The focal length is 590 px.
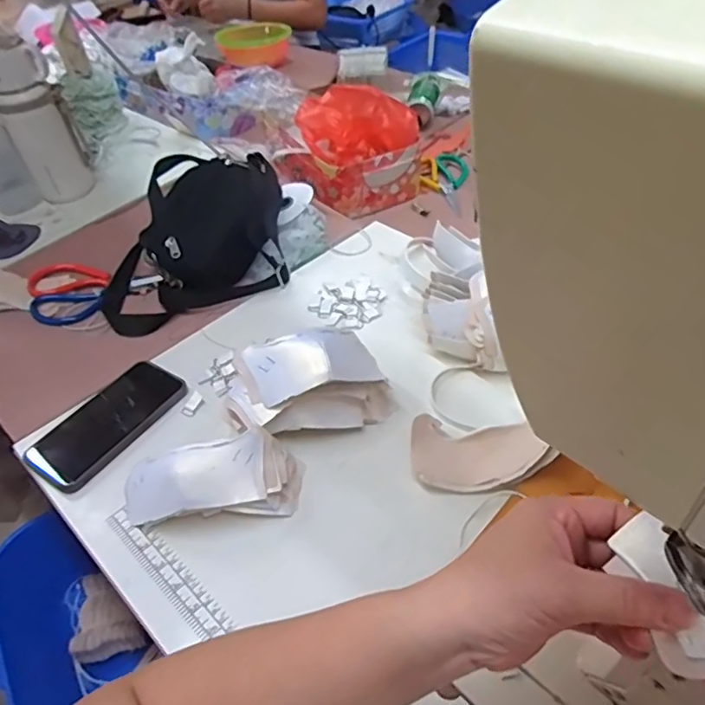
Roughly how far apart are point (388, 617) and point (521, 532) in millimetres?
80

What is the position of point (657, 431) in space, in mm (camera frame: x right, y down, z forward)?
(81, 21, 157)

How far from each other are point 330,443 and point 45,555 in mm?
902

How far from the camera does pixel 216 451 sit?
500mm

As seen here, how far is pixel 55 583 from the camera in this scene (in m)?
1.174

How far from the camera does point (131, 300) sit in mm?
791

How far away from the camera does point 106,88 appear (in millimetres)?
1030

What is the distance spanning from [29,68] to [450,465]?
81.0 cm

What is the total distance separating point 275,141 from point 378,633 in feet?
3.231

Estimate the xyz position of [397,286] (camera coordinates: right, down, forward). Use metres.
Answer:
(0.055, -0.082, 0.732)

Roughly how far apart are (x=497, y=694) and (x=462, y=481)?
16.8 cm

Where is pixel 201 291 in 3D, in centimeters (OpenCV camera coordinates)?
(-20.1, -8.1, 78.9)

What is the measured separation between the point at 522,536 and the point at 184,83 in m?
1.169

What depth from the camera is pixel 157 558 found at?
19.59 inches

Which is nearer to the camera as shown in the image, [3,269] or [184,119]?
[3,269]

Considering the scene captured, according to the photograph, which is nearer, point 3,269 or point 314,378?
point 314,378

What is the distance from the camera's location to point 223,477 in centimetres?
49.4

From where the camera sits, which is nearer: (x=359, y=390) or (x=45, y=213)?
(x=359, y=390)

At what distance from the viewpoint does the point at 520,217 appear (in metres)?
0.137

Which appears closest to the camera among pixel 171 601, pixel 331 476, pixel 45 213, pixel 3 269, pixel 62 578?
pixel 171 601

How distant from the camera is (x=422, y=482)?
52.2cm

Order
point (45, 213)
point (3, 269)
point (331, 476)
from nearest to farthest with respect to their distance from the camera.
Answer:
point (331, 476) < point (3, 269) < point (45, 213)

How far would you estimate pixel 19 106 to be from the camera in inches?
32.45
